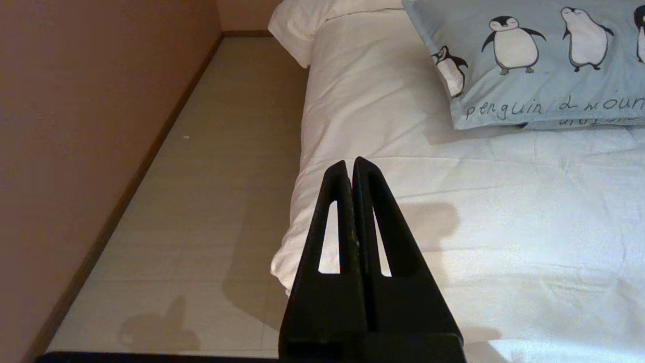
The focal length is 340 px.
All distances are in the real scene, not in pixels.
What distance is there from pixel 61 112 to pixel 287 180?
724 millimetres

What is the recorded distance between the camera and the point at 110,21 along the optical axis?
1.137 m

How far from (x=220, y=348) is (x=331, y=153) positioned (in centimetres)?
65.6

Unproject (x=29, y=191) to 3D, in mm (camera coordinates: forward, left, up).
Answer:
(828, 729, -24)

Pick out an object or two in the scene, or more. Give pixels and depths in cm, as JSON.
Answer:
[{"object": "penguin pillow", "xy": [538, 72], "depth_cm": 48.3}, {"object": "wall", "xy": [65, 125], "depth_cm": 94.3}]

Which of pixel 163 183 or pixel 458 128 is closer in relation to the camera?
pixel 458 128

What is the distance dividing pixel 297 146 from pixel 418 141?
93.9 cm

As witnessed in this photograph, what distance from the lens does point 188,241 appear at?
43.49 inches

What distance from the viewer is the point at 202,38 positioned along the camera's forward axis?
1.950 metres

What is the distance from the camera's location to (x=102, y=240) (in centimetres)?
108.7

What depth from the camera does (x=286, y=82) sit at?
178.7cm

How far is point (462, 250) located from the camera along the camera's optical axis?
1.332 feet

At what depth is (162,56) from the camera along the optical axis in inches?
58.53

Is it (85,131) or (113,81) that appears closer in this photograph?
(85,131)

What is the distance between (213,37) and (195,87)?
52.4 centimetres

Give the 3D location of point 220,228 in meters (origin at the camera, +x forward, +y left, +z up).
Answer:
(1.143, 0.347, -0.158)

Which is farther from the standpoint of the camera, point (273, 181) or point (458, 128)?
point (273, 181)

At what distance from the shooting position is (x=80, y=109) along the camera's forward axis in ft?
3.286
